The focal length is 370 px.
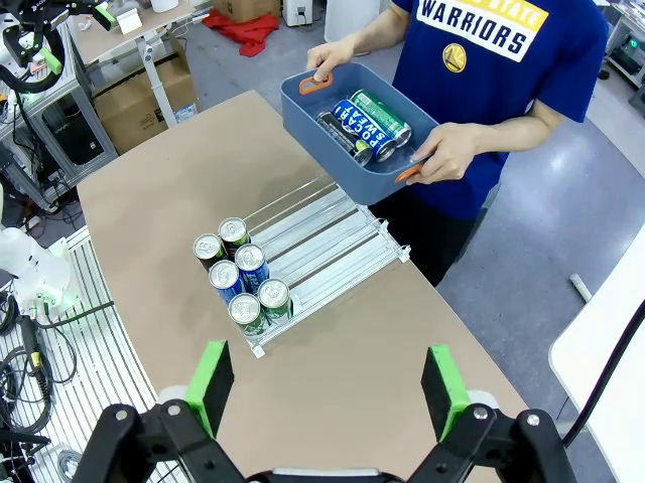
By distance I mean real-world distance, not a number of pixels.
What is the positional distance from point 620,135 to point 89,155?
4050mm

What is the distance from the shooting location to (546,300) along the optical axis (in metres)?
1.680

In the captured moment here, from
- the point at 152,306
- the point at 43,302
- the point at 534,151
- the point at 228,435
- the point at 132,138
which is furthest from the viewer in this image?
the point at 534,151

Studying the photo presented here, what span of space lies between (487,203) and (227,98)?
1733 mm

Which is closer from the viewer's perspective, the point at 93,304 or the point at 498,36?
the point at 498,36

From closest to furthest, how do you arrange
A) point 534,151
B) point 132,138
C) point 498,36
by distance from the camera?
point 498,36 → point 132,138 → point 534,151

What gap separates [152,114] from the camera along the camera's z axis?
6.127 ft

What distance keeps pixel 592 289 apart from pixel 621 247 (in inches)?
19.46

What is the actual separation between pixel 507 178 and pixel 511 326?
0.937m

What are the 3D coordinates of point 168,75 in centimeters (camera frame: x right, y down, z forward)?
(-88.2, -101.1, 180.4)

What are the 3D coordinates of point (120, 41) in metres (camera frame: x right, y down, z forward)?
(-0.928, -0.966, 1.296)

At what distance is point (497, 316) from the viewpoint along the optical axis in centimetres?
165.2

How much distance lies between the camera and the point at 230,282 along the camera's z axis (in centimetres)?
58.8

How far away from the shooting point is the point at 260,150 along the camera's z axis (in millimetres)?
898

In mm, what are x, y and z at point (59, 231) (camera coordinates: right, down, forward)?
(-1540, -110, 1749)

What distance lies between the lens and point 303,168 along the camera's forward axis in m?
0.874

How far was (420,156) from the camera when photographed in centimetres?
54.3

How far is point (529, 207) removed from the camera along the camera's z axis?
1930 mm

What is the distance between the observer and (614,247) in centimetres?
181.8

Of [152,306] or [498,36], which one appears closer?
[498,36]

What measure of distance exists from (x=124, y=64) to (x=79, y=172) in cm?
74.7

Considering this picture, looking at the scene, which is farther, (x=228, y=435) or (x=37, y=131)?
(x=37, y=131)

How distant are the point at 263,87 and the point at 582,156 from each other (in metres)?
2.370
